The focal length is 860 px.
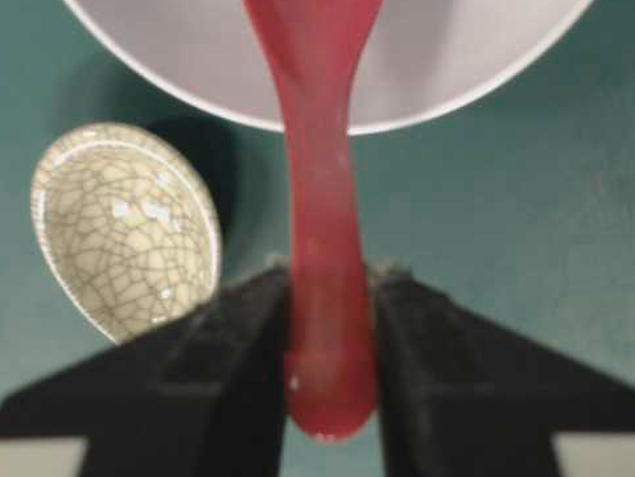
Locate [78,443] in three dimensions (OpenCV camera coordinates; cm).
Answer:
(-2.2, 1.9, 7.9)

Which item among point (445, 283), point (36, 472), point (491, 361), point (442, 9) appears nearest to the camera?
point (36, 472)

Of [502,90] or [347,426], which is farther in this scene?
[502,90]

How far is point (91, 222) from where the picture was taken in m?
0.300

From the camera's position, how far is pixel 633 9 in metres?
0.257

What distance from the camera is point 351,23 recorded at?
17.6cm

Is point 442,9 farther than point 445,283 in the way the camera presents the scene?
No

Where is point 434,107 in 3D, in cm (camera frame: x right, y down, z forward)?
(3.0, -3.4, 22.2)

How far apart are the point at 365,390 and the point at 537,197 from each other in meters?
0.162

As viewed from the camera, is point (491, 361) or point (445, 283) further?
point (445, 283)

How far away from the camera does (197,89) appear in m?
0.228

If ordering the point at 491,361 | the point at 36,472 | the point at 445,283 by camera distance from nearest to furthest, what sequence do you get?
the point at 36,472 → the point at 491,361 → the point at 445,283

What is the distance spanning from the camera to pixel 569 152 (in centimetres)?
27.7

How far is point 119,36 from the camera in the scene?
0.744 ft

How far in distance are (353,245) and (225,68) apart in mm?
97

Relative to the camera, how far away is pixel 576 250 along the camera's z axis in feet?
0.951

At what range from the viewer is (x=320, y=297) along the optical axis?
151 mm

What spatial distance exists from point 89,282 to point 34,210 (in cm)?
3.1

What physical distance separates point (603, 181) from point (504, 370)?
201 millimetres

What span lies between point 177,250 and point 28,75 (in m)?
0.077

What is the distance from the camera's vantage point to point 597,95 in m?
0.269

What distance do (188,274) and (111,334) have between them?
0.035 meters

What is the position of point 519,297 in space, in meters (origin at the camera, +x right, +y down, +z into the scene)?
(0.071, 0.021, 0.299)
